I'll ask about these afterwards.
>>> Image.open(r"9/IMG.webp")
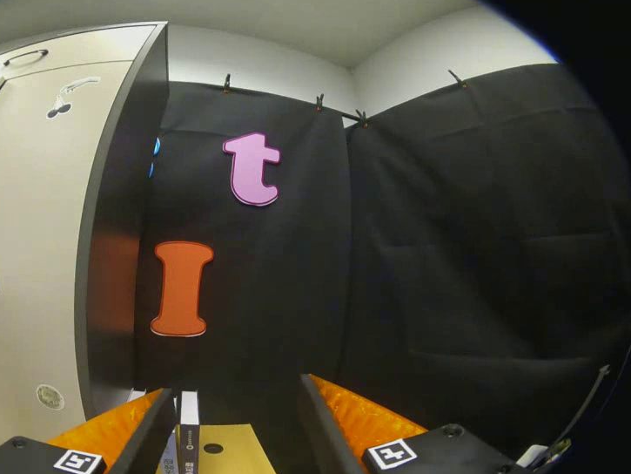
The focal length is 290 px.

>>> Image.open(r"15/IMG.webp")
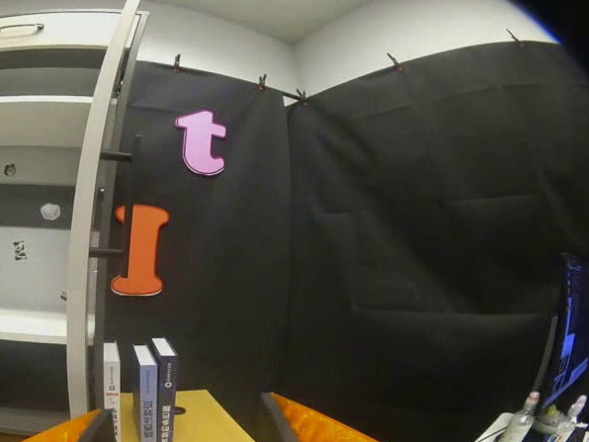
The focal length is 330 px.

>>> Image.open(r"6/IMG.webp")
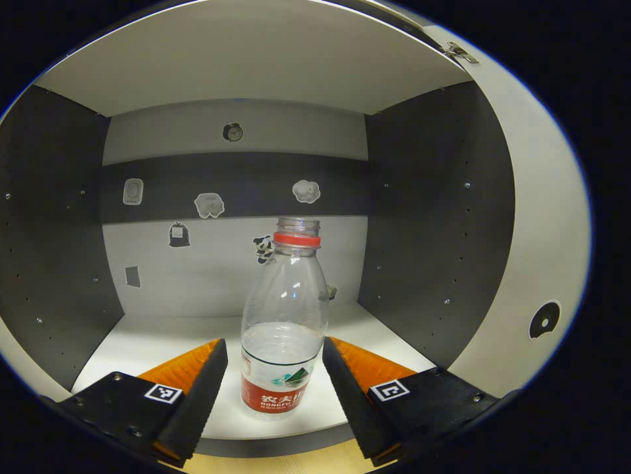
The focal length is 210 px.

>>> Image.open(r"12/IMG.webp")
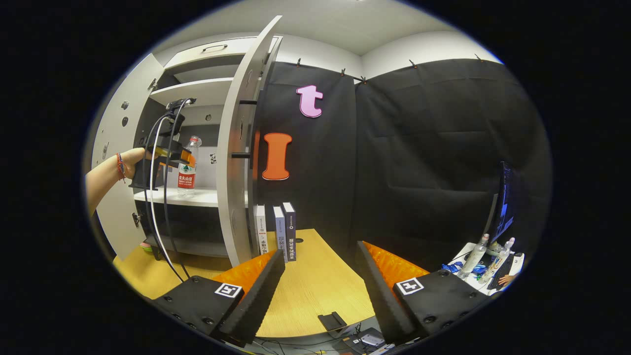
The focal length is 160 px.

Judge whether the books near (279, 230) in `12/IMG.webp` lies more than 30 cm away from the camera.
Yep
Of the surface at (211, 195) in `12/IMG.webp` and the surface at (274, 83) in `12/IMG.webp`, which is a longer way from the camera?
The surface at (274, 83) in `12/IMG.webp`
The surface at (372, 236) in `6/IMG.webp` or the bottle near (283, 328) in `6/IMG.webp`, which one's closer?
The bottle near (283, 328) in `6/IMG.webp`
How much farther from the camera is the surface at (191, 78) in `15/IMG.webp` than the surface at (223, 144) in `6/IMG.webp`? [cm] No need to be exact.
78 cm
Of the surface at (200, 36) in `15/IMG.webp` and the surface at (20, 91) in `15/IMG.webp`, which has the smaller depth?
The surface at (20, 91) in `15/IMG.webp`
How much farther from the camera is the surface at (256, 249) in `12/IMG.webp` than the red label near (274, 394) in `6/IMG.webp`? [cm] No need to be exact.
33 cm
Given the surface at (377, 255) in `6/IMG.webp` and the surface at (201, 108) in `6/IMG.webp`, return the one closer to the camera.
The surface at (201, 108) in `6/IMG.webp`
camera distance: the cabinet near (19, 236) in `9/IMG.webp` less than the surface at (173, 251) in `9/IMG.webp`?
Yep
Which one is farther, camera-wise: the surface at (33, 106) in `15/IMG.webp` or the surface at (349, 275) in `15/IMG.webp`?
The surface at (349, 275) in `15/IMG.webp`
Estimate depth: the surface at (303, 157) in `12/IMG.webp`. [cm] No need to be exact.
92 cm
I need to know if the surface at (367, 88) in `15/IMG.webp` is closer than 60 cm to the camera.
Nope
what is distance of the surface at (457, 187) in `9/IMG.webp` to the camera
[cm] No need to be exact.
70 cm
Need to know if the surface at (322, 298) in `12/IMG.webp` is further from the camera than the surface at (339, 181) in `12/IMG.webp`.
Nope
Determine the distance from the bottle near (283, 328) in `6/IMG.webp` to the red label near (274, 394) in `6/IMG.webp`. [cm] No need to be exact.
7 cm
